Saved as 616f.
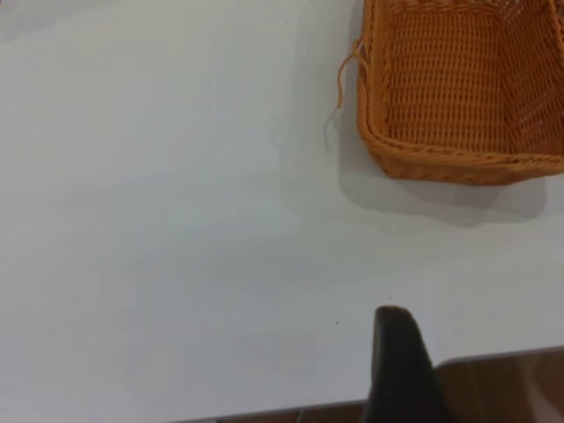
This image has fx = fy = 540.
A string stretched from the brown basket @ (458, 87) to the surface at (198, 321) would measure three hundred seventy-eight millimetres.
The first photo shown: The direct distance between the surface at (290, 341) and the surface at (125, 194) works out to two hundred twenty-six millimetres.
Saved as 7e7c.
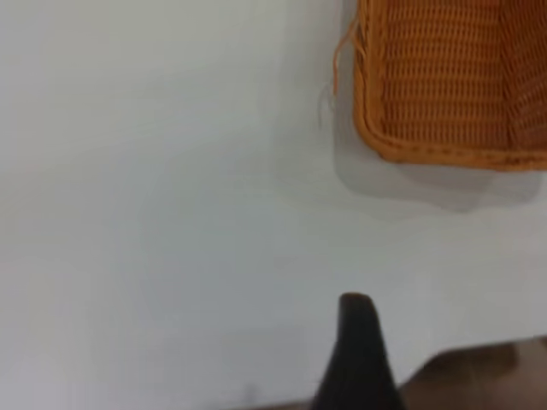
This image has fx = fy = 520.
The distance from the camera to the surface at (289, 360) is four hundred seventy-nine millimetres.
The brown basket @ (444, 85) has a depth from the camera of five hundred fifty-six millimetres.
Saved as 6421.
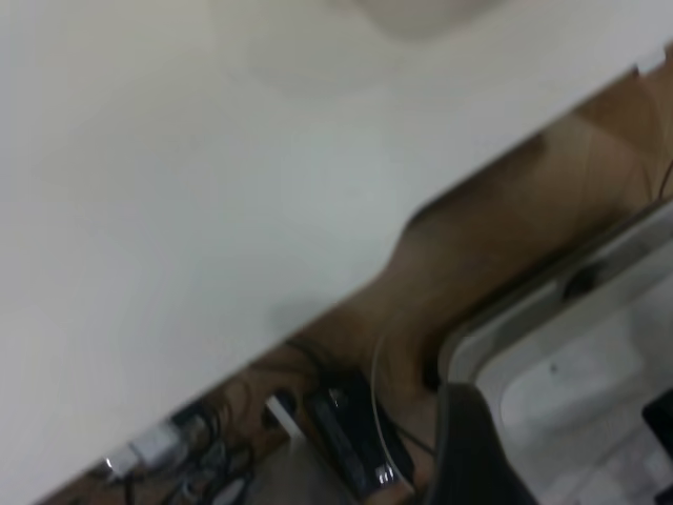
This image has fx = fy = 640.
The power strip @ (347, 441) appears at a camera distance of one thousand two hundred seventy millimetres.
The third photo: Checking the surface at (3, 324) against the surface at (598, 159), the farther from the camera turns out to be the surface at (598, 159).
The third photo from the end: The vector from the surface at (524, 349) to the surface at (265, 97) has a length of three hundred sixty-six millimetres.
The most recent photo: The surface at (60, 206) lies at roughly four hundred sixty-one millimetres from the camera.
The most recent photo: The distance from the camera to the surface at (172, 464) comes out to one thousand two hundred sixty-five millimetres.
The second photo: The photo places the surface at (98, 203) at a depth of five hundred twenty-six millimetres.
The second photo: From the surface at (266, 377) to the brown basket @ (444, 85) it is three hundred forty-eight millimetres.
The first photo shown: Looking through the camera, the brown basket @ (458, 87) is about six hundred four millimetres away.
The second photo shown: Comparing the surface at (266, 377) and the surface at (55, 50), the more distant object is the surface at (55, 50).
